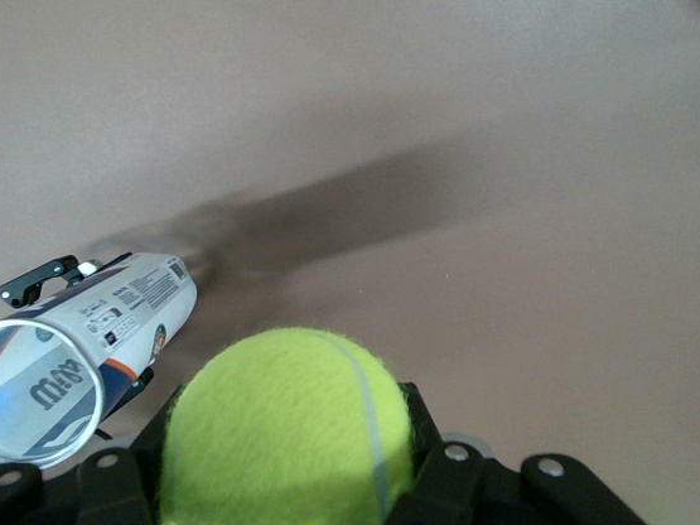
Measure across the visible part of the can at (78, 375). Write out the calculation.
True span ≈ 8.3 cm
Edges: (43, 300), (100, 421)
Apparent span = sqrt((100 - 43)^2 + (421 - 300)^2) = 134 px
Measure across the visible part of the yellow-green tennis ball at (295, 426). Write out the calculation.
True span ≈ 6.1 cm
Edges: (168, 426), (410, 426)
Apparent span = 410 - 168 = 242 px
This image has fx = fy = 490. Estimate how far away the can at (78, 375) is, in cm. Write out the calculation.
Depth = focal length * true span / apparent span = 490 * 8.3 / 134 = 30.4 cm
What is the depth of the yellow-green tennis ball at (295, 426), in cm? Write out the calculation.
Depth = focal length * true span / apparent span = 490 * 6.1 / 242 = 12.4 cm
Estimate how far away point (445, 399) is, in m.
0.53
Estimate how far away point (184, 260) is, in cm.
53.3
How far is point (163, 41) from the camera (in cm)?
45.5
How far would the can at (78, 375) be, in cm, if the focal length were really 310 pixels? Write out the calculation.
Depth = focal length * true span / apparent span = 310 * 8.3 / 134 = 19.2 cm
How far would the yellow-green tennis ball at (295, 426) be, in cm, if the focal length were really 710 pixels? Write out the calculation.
Depth = focal length * true span / apparent span = 710 * 6.1 / 242 = 17.9 cm
